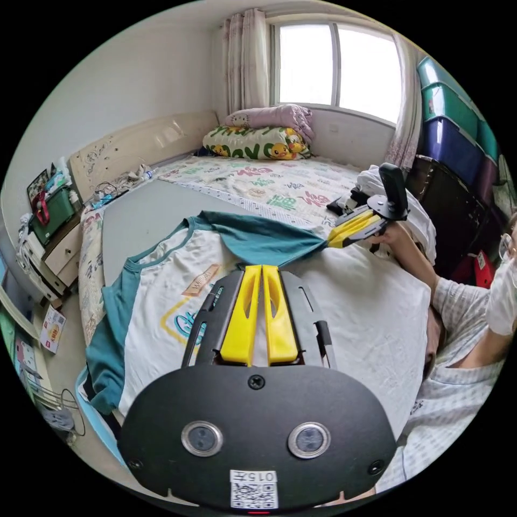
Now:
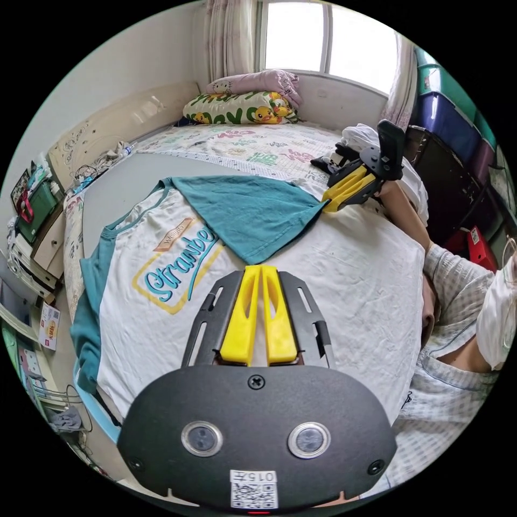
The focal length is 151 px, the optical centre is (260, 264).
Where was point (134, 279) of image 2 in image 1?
[162, 319]
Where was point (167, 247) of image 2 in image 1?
[195, 293]
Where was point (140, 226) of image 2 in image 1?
[166, 265]
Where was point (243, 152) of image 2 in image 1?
[262, 194]
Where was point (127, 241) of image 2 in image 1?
[154, 279]
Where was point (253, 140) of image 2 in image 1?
[271, 180]
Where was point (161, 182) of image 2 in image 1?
[185, 220]
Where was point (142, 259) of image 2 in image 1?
[171, 300]
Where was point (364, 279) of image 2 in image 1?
[374, 327]
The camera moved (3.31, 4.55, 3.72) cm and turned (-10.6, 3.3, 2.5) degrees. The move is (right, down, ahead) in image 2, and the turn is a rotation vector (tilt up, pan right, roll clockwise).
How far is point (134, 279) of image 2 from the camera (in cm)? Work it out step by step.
Same point in image 1: (162, 319)
Lens distortion: too large to triangulate
Depth ≈ 24.0 cm
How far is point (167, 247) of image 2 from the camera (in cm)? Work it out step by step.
Same point in image 1: (195, 293)
Lens distortion: too large to triangulate
Depth ≈ 27.6 cm
